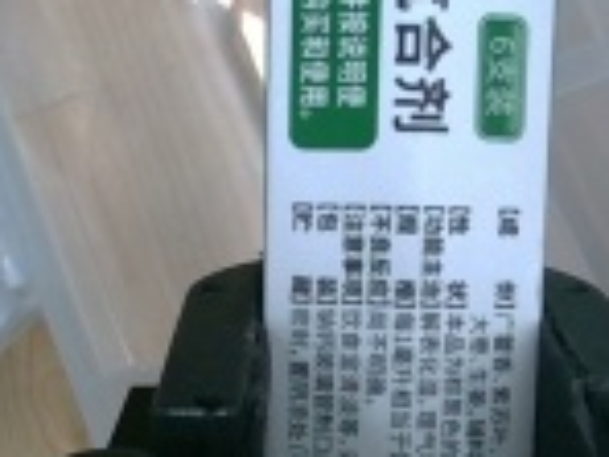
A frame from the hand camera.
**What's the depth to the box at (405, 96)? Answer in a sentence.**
The depth of the box at (405, 96) is 8.9 cm.

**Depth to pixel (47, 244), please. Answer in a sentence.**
The distance between the lens and pixel (47, 244) is 23.7 cm.

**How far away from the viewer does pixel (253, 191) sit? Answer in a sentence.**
Pixel (253, 191) sits 33.2 cm from the camera.

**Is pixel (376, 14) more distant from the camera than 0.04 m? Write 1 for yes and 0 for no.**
1

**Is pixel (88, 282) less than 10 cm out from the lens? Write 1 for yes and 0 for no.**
0

